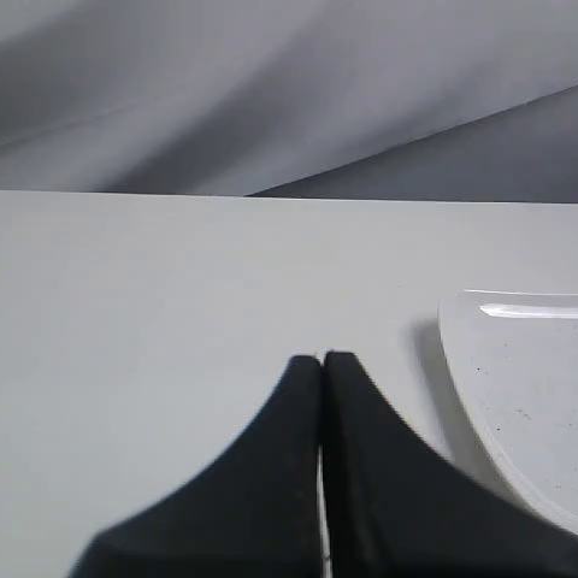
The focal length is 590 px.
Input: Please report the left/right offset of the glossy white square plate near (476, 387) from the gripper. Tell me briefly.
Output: Best guess: 10.6 cm right.
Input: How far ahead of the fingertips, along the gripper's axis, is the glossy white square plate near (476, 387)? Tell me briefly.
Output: 24.8 cm or so.
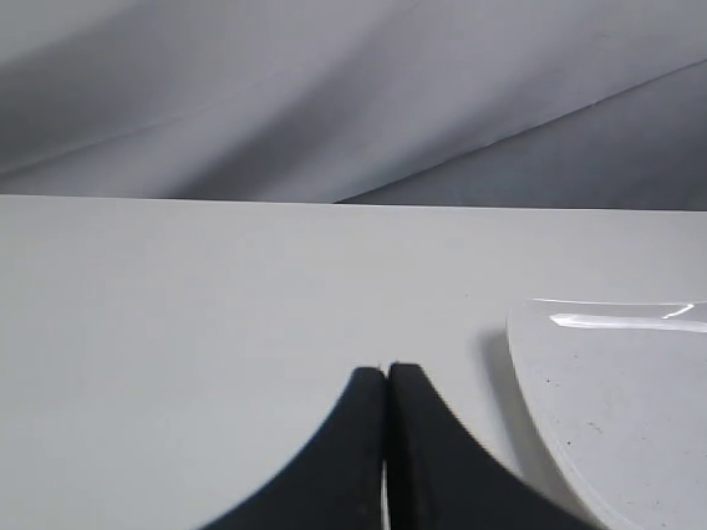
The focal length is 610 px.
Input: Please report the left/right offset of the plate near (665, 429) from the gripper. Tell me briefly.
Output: Best guess: 17.4 cm right.
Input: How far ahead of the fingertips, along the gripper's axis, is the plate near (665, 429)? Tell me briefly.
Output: 22.4 cm or so.
